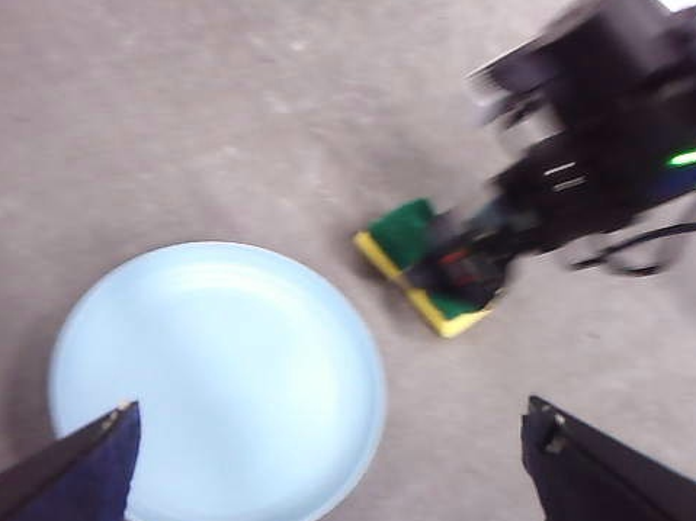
Q1. Identify whether the plate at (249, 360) is left or right of the gripper in the image.
A1. left

Q2. What's the spacing between the jaw tips and the sponge?
A2. 37.5 centimetres

Q3. Robot self-check: advance 16 centimetres in gripper direction; still short of the plate? Yes or no?
A3. yes

